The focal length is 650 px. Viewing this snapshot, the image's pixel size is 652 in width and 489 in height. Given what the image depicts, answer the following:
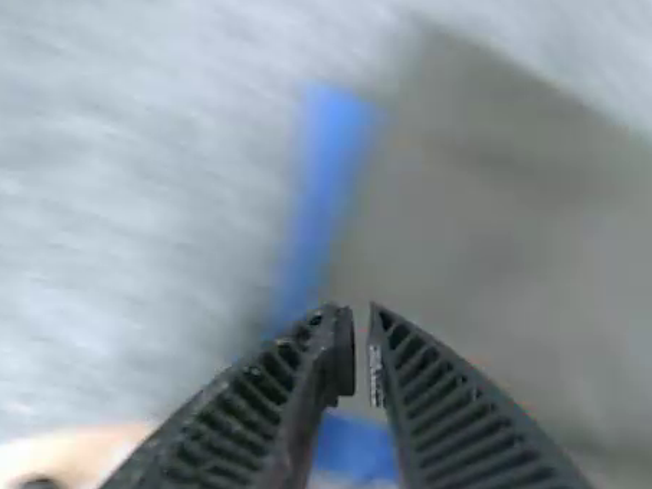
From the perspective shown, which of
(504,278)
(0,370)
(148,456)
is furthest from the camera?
(504,278)

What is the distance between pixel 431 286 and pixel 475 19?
0.392 feet

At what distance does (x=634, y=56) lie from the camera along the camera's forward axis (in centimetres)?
29.8

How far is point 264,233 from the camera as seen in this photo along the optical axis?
0.28 metres

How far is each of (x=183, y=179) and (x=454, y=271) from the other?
12.2 cm

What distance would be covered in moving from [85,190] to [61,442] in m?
0.10

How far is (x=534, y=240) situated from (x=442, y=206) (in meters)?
0.05

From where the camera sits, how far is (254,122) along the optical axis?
0.896 feet

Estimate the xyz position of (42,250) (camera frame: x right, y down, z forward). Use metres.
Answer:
(-0.110, 0.003, 0.263)

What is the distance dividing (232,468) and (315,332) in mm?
40

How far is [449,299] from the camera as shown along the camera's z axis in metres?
0.29

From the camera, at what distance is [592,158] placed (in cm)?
29.5

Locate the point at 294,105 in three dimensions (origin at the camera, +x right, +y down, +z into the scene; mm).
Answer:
(-13, -58, 275)

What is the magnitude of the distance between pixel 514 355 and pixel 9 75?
23.8cm

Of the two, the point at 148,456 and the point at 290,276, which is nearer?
the point at 148,456

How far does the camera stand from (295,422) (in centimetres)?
10.5

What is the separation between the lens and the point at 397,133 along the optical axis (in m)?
0.28

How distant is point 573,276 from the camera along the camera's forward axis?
0.29 metres

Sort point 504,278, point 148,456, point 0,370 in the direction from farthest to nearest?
1. point 504,278
2. point 0,370
3. point 148,456

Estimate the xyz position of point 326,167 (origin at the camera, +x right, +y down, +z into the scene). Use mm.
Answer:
(0, -33, 278)

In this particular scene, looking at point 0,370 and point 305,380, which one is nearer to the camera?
point 305,380

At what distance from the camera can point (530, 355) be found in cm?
29.4

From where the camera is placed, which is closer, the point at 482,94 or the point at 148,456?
the point at 148,456
